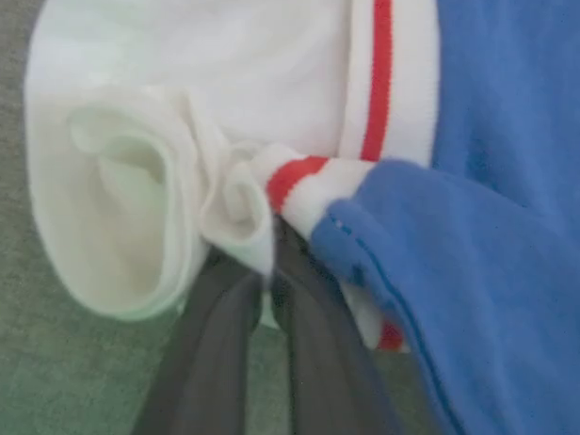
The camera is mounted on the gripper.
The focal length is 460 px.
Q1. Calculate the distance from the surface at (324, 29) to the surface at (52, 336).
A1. 86 millimeters

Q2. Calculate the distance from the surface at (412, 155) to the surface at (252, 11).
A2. 48 millimeters

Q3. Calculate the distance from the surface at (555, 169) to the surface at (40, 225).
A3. 121 millimeters

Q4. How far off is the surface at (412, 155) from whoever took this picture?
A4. 104 millimeters

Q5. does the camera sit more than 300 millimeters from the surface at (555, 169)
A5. no

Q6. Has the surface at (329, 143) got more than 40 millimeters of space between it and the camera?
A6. yes

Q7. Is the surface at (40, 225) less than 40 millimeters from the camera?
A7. no

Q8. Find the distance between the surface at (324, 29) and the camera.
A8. 98 millimeters

